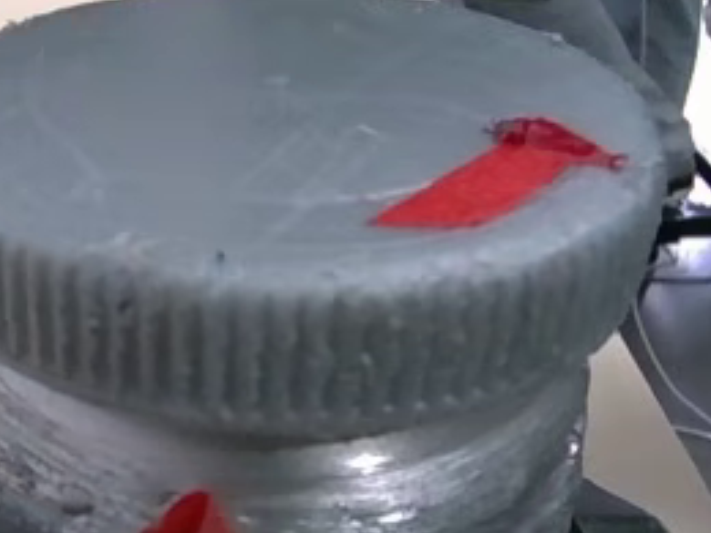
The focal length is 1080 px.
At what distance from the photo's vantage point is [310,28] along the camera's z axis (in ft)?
0.27

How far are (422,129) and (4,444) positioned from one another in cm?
3.2

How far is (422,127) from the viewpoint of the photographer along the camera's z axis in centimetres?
6.9

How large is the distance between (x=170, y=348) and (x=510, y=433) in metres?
0.02

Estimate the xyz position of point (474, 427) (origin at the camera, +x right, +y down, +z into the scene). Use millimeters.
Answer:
(6, 9, 61)

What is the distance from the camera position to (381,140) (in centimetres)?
6.7

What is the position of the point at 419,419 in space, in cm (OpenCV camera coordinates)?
(0.3, 0.8, 5.8)

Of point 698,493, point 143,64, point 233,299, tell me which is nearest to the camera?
point 233,299

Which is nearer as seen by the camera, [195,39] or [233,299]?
[233,299]

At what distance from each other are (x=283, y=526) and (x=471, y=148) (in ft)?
0.08

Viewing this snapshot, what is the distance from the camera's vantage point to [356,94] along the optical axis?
73 millimetres

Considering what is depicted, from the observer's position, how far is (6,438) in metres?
0.06

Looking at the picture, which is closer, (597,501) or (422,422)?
(422,422)

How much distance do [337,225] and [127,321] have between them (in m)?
0.01

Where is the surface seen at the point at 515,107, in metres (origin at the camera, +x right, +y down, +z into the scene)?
(0.010, -0.010, 0.072)

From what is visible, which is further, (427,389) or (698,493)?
(698,493)

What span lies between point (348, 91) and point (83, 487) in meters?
0.03

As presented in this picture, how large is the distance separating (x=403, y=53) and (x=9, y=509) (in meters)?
0.04

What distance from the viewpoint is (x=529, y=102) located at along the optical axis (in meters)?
0.07

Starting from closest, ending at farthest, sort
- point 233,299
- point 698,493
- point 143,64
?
point 233,299, point 143,64, point 698,493

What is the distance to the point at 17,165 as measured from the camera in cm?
6.2

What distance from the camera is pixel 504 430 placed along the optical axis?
0.06 meters

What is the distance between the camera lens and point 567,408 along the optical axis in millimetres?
68
